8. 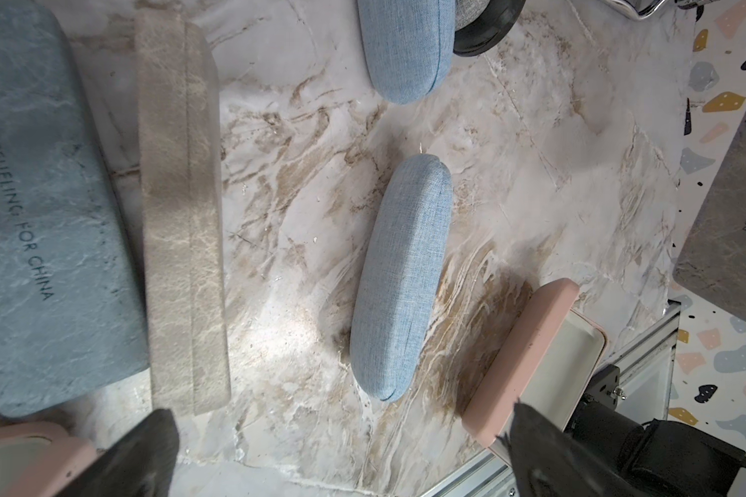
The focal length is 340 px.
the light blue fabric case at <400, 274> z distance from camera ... 21.2 centimeters
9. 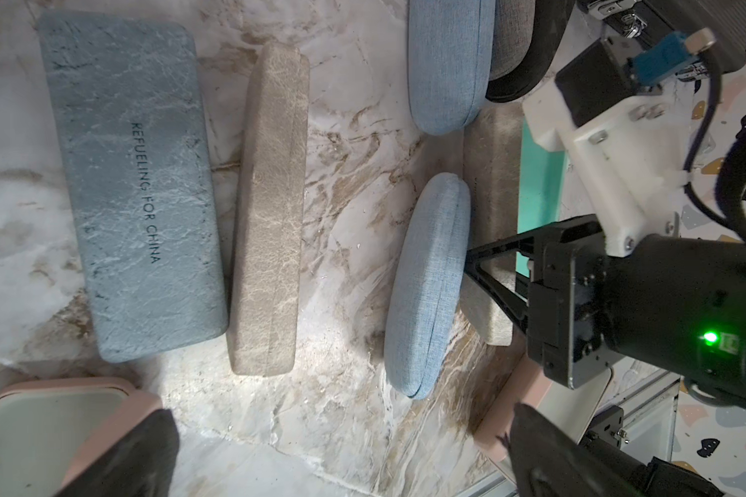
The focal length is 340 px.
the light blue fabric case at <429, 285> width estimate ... 4.6 centimeters
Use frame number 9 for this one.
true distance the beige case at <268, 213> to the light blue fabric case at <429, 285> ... 12.1 centimeters
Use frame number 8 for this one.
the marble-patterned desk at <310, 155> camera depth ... 22.8 centimeters
